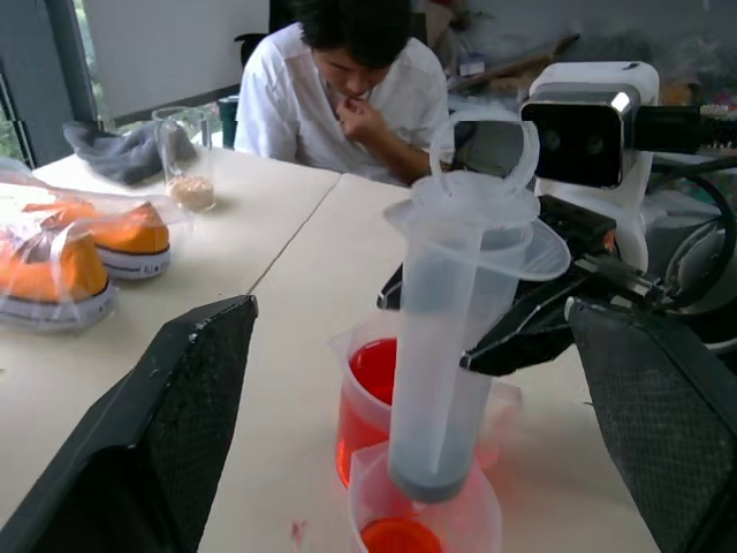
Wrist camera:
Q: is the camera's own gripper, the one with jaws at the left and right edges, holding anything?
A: no, its jaws look open and empty
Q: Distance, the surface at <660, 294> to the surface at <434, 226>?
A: Roughly 0.085m.
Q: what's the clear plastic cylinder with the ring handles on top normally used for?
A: measuring or transferring liquid
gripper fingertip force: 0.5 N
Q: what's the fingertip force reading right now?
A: 0.5 N
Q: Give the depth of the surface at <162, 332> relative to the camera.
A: Roughly 0.076m.
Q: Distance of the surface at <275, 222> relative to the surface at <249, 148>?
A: Roughly 0.463m.
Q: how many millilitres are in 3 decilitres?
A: 3 decilitres is 300 millilitres.
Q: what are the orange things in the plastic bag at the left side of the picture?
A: a pair of sneakers
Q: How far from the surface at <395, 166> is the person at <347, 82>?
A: Roughly 0.211m.
